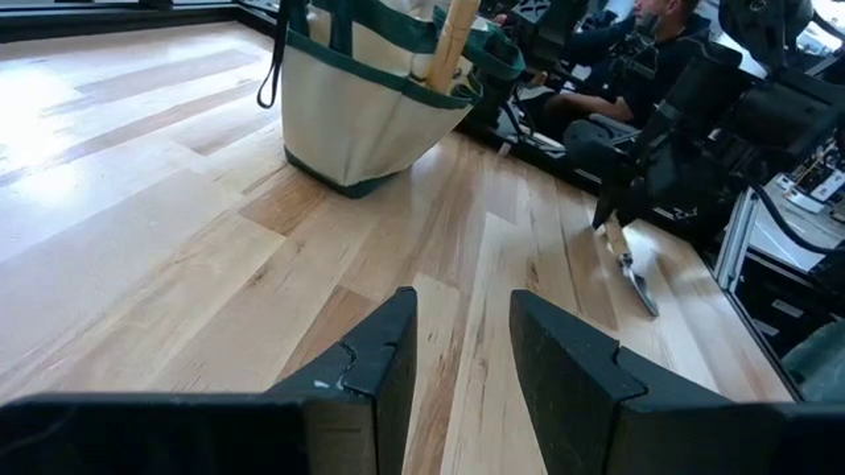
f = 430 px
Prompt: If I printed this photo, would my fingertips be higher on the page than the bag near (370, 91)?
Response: no

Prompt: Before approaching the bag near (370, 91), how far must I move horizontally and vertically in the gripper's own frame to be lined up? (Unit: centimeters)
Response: left: 4.9 cm and up: 5.2 cm

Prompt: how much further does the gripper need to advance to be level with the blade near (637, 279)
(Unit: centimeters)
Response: ~31.1 cm

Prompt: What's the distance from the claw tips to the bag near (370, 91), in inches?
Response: ~9.0 in

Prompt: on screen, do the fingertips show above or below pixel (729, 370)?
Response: above

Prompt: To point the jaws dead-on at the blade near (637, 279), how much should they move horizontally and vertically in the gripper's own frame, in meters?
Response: right: 0.211 m and down: 0.135 m

